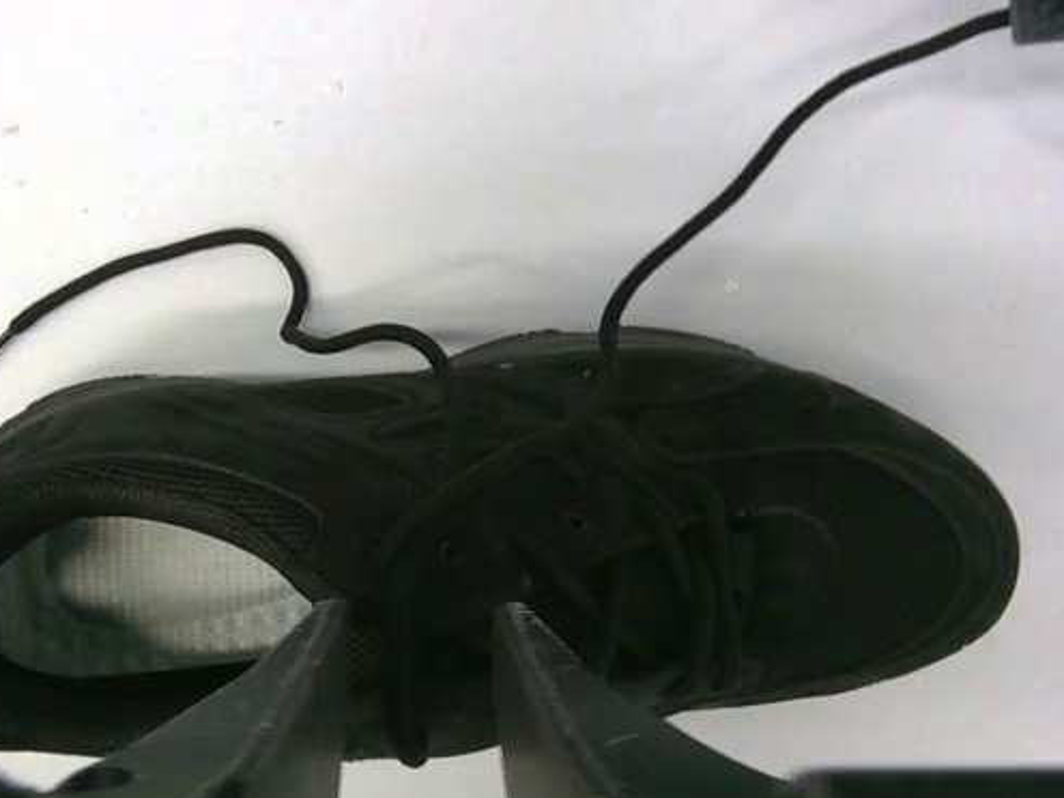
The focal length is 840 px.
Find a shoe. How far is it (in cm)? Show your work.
Location: (751, 536)
Edge pixels: (407, 375), (443, 754)
Size in pixels = √((443 − 407)² + (754 − 375)²) = 381 px
True size ≈ 8.9 cm
Distance = focal length × true size ÷ size in pixels = 840 × 8.9 ÷ 381 = 19.6 cm
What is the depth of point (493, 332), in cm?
25.4
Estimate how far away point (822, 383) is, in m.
0.219
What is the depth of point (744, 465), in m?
0.196
